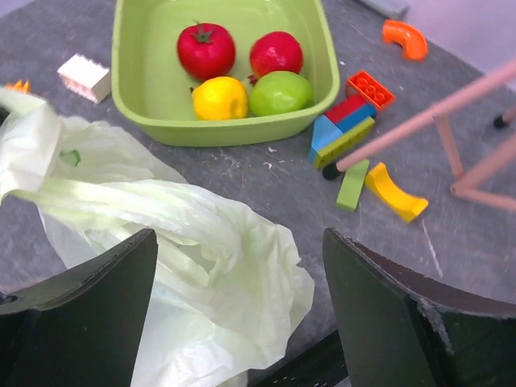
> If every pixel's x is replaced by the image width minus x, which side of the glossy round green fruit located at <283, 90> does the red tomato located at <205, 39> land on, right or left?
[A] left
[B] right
B
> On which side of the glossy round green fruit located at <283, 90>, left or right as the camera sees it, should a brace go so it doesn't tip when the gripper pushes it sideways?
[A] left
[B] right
B
